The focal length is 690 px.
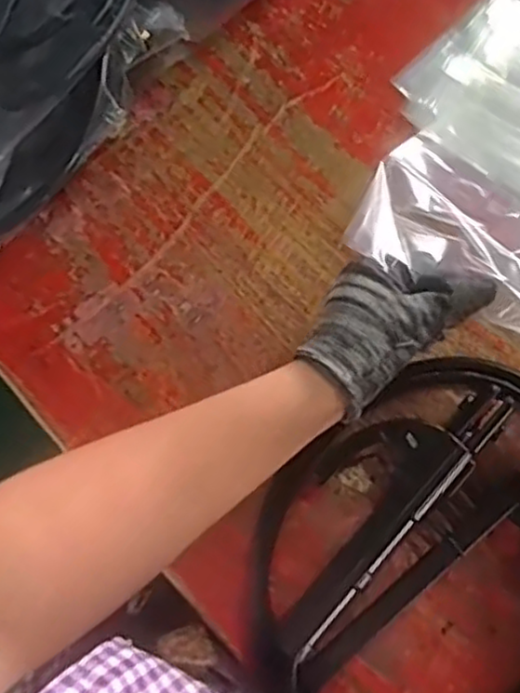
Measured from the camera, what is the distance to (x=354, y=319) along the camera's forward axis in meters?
0.384

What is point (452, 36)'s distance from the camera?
506mm

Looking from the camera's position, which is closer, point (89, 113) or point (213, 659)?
point (213, 659)

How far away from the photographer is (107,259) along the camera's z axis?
531 mm

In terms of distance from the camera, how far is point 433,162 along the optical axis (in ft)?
1.409

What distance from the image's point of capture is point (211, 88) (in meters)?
0.544

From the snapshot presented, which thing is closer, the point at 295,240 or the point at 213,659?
the point at 213,659

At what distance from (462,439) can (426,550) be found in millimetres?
75

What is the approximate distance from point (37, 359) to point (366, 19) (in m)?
0.361

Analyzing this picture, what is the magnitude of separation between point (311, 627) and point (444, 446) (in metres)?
0.129

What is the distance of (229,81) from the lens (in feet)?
1.782

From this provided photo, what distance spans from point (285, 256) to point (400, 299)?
13.7 cm

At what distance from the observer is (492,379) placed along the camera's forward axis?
0.456 m

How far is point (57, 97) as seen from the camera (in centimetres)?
50.4

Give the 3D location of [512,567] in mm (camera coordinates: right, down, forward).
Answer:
(162, 139, 437)

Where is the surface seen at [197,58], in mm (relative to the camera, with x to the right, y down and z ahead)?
(-48, -234, 549)

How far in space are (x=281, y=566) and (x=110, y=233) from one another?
26.3 cm

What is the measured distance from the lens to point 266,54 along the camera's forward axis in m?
0.542

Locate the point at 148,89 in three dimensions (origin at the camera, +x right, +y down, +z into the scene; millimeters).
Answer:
(-85, -206, 551)

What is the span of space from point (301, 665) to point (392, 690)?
57 millimetres
